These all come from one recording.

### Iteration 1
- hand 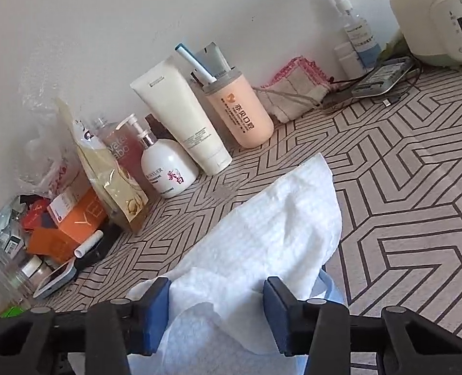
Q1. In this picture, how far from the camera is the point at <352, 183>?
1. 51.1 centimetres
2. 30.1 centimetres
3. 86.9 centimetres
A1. 2

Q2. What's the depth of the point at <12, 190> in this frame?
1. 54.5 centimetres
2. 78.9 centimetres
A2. 2


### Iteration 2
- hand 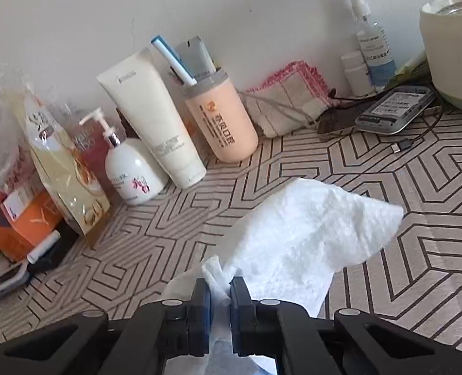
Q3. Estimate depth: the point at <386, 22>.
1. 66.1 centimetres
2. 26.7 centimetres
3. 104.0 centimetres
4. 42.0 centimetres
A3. 4

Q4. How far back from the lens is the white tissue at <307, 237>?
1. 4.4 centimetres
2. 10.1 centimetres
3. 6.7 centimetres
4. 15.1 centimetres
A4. 4

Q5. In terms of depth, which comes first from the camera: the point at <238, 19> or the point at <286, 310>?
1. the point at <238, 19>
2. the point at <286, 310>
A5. 2

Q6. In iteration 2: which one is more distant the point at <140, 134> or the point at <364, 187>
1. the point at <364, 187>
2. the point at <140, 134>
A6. 2

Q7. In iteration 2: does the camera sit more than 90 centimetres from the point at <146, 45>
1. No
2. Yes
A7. 1

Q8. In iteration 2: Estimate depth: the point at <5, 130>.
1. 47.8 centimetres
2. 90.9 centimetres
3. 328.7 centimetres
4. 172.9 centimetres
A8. 1

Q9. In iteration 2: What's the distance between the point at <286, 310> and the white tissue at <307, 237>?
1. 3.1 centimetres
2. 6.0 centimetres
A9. 2

